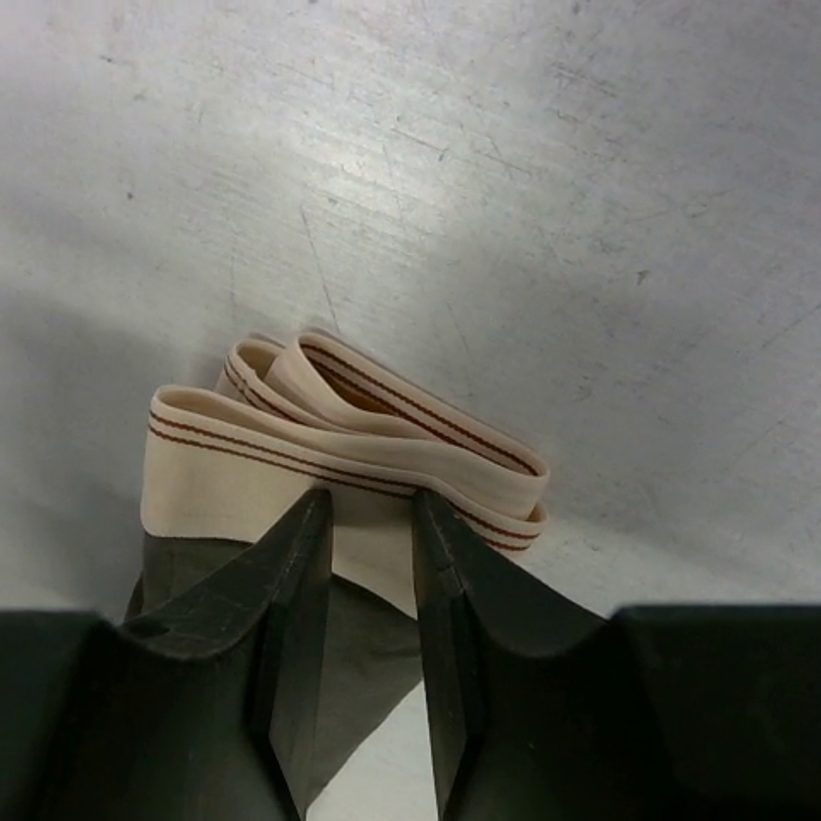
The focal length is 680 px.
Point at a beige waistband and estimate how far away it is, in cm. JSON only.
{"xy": [303, 414], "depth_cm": 14.6}
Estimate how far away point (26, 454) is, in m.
0.203
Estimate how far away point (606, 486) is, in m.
0.144
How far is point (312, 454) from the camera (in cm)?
14.6
